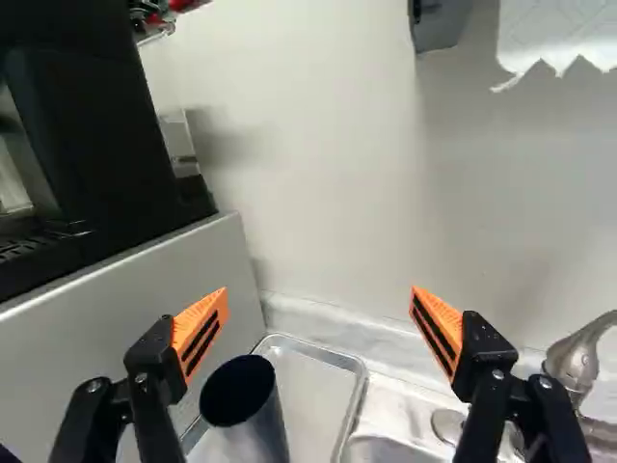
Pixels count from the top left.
Q: How far is the tray located at x=314, y=390 from where the picture was taken, in m? Round it. Leave out the unit.
A: 0.43
Q: How far is the spot at x=254, y=44 from where the picture was taken, in m? Round it. Leave out the unit.
A: 0.36
Q: How far is the spot at x=250, y=33 from where the picture was taken, in m? Round it. Leave out the unit.
A: 0.36
Q: How far is the spot at x=409, y=421 from where the picture was taken, in m? Round it. Leave out the unit.
A: 0.37
Q: How far is the spot at x=206, y=203 from where the picture was taken, in m? Round it. Leave out the unit.
A: 0.39
Q: How far is the spot at x=214, y=30 from where the picture was taken, in m? Round it. Leave out the unit.
A: 0.38
Q: Distance of the spot at x=67, y=445 from the lens, in m? Round it. Leave out the unit.
A: 0.08
Q: What is the Euclidean distance between the tray located at x=314, y=390 and the spot at x=206, y=203, in m? Round it. Leave out the unit.
A: 0.39
